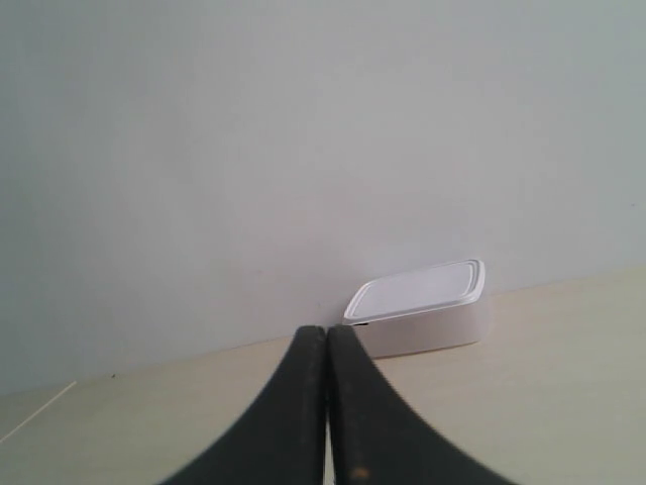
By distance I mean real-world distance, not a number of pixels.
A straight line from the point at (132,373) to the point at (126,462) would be 0.35 metres long.
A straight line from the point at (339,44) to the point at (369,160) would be 0.17 metres long.
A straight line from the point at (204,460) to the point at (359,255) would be 0.74 metres long.
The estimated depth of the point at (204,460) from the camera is 0.07 metres.
